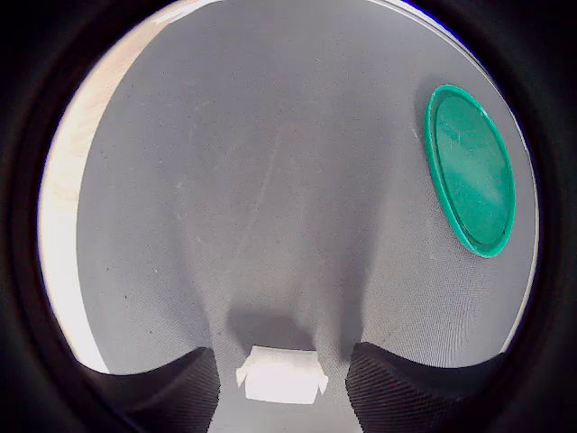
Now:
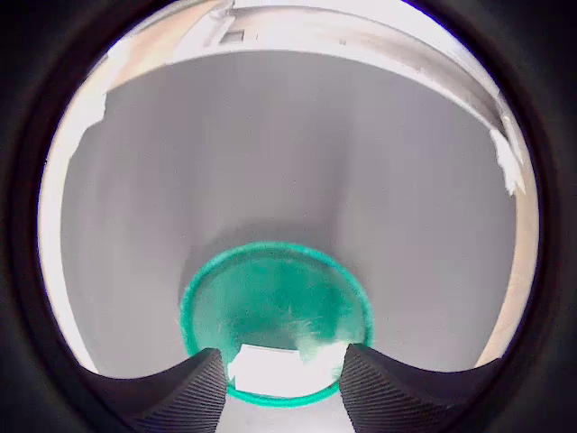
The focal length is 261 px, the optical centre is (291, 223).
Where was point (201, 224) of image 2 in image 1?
[425, 69]
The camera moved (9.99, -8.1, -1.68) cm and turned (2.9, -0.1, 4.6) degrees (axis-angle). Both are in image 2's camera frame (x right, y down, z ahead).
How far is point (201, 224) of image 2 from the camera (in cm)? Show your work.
Same point in image 1: (425, 69)
Lens distortion: too large to triangulate
Estimated depth ≈ 10.0 cm
